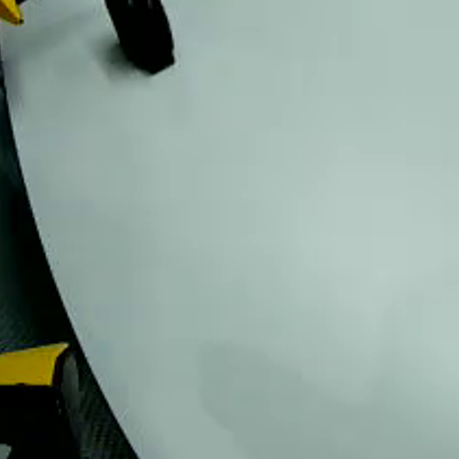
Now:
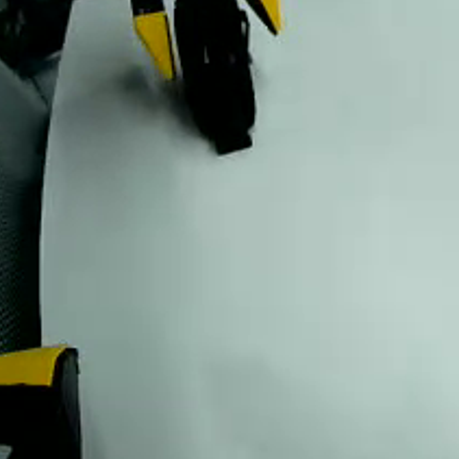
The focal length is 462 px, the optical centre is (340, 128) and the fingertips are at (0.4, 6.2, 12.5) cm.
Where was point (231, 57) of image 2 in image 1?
[149, 0]
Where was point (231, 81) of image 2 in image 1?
[149, 20]
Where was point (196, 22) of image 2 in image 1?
out of view
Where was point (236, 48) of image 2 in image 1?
out of view
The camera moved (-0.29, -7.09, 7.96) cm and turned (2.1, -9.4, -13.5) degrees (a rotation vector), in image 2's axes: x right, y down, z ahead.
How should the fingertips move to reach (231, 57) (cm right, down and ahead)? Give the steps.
Match in image 1: (149, 0)
Lens distortion: too large to triangulate
Estimated depth ≈ 28.7 cm
Right of the camera ≈ -7.0 cm
Down from the camera ≈ -4.5 cm
Offset = (right, down, depth) - fingertips = (-7.0, -4.5, 28.7) - (0.4, 6.2, 12.5) = (-7.4, -10.7, 16.2) cm
Between the fingers? no
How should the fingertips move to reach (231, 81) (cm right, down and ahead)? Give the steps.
Match in image 1: (149, 20)
Lens distortion: too large to triangulate
Estimated depth ≈ 28.7 cm
Right of the camera ≈ -6.9 cm
Down from the camera ≈ -3.0 cm
Offset = (right, down, depth) - fingertips = (-6.9, -3.0, 28.7) - (0.4, 6.2, 12.5) = (-7.3, -9.2, 16.2) cm
Between the fingers? no
